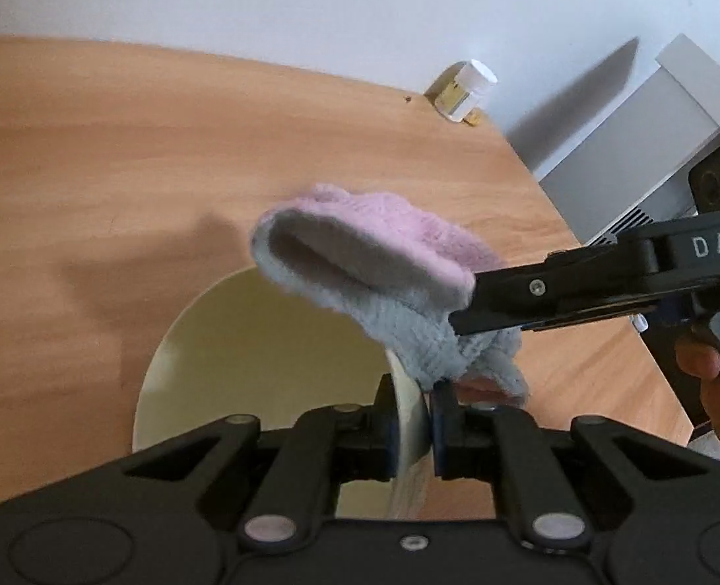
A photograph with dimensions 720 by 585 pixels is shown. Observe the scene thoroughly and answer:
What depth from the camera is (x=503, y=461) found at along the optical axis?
7.7cm

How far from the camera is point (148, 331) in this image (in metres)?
0.21

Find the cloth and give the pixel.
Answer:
(363, 273)

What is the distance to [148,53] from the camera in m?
0.31

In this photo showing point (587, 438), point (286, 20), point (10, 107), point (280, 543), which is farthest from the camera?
point (286, 20)

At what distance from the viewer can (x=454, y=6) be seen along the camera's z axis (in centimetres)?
41.5

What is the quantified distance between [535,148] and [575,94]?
124mm

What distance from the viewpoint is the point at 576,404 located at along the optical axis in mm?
353

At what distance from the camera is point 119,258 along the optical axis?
0.22m

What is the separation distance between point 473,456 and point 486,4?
1.578 ft

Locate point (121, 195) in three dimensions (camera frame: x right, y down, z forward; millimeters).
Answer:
(-130, -50, 237)

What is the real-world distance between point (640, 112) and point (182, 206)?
61.1 centimetres

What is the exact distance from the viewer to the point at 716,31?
2.072 feet

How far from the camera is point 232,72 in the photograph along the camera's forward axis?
0.36 meters

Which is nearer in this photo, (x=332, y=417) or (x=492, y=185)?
(x=332, y=417)

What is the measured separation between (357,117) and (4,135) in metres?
0.30

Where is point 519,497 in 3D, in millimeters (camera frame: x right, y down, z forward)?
(22, 30, 63)

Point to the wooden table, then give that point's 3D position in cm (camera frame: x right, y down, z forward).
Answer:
(53, 154), at (-17.2, -7.1, 22.3)

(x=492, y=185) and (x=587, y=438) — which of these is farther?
(x=492, y=185)
